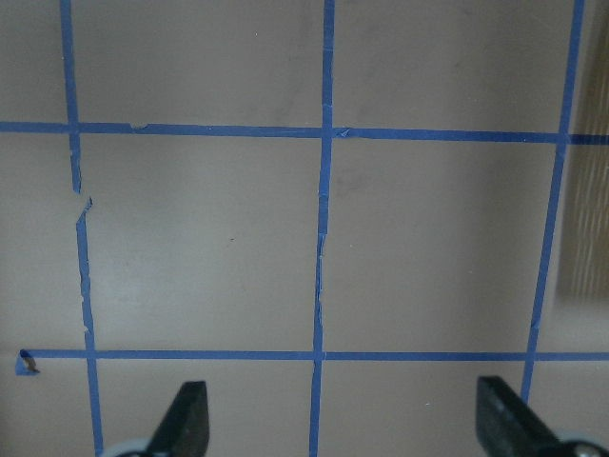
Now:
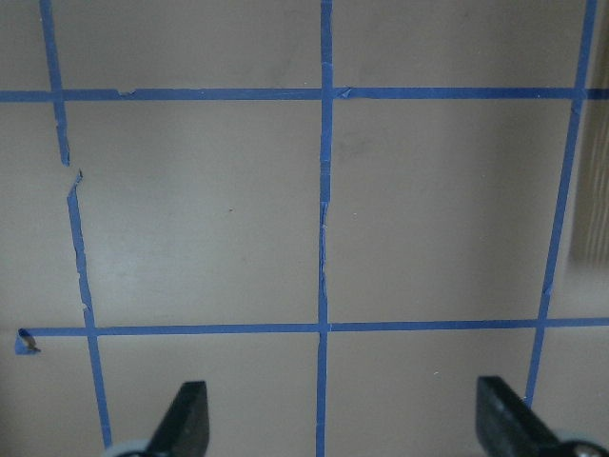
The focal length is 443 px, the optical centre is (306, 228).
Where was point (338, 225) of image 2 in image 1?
[334, 256]
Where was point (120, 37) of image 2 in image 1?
[135, 76]
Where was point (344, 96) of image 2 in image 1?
[343, 136]
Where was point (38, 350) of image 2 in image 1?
[37, 372]
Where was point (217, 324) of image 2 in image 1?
[214, 350]
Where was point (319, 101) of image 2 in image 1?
[319, 139]
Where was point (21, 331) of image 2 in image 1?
[22, 352]
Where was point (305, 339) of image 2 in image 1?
[300, 367]
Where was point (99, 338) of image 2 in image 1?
[98, 361]
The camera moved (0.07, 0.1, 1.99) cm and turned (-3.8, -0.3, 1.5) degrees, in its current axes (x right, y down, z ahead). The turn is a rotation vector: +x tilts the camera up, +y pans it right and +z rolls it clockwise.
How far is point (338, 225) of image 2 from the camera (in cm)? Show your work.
Match in image 1: (334, 256)
Lens distortion: small
Without the rotation = (334, 256) rotated by (3.8, 0.3, -1.5) degrees = (337, 226)
Disparity in x = 337 - 338 = -1 px, too small to triangulate
Depth ≈ 44.3 cm
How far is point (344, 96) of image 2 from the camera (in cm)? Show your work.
Match in image 1: (343, 136)
Lens distortion: small
Without the rotation = (343, 136) rotated by (3.8, 0.3, -1.5) degrees = (343, 104)
Disparity in y = 104 - 96 = 8 px, too small to triangulate
Depth ≈ 40.8 cm
